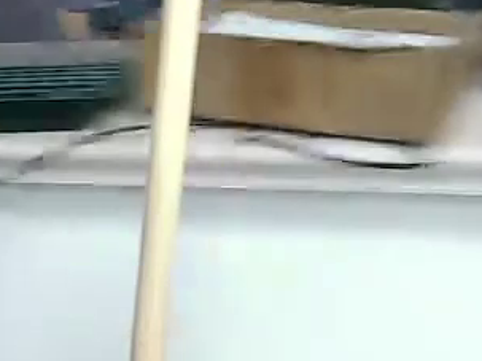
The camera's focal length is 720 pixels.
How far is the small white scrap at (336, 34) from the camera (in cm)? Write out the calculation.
Actual span ≈ 13.5 cm
Endpoints: (209, 20), (448, 47)
Span in pixels = √((448 − 209)² + (47 − 20)²) = 241 px
Distance from the camera = focal length × actual span / span in pixels = 720 × 13.5 / 241 = 40.3 cm
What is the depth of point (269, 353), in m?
0.51
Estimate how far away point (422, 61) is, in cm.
35.5
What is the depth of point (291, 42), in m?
0.38
